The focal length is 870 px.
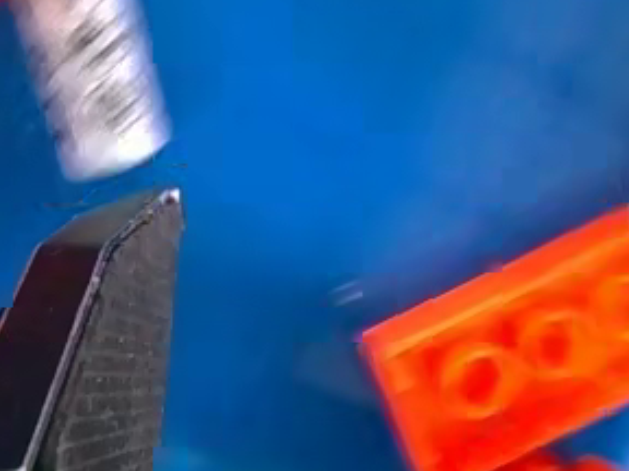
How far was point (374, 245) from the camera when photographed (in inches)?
5.63

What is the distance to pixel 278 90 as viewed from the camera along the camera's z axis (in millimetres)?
132

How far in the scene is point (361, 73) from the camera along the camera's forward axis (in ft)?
0.442

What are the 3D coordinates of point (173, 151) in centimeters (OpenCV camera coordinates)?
(-2.1, -1.3, 12.9)

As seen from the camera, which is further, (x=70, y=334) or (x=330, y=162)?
(x=330, y=162)

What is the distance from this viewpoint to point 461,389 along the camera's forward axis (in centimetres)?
13.7

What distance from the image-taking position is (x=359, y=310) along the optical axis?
5.73 inches

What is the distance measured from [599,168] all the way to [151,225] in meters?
0.087

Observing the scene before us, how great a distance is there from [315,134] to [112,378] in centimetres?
6.9

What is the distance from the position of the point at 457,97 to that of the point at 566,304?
3.8 cm

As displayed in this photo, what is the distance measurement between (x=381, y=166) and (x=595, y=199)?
40mm

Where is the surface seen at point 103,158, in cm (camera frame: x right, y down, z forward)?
(-2.9, -1.1, 11.7)

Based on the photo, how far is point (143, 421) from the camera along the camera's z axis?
3.34 inches

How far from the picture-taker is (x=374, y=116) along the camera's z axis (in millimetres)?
137

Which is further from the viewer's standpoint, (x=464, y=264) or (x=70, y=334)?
(x=464, y=264)

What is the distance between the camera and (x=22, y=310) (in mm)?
72

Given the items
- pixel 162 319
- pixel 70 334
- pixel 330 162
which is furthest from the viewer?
pixel 330 162

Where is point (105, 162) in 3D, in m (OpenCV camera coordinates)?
(-0.029, -0.010, 0.118)

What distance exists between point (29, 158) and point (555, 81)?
85 mm

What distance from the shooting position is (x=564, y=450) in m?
0.155

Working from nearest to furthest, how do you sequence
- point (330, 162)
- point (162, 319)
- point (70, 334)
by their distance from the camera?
point (70, 334) → point (162, 319) → point (330, 162)

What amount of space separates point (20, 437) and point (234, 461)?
89 mm
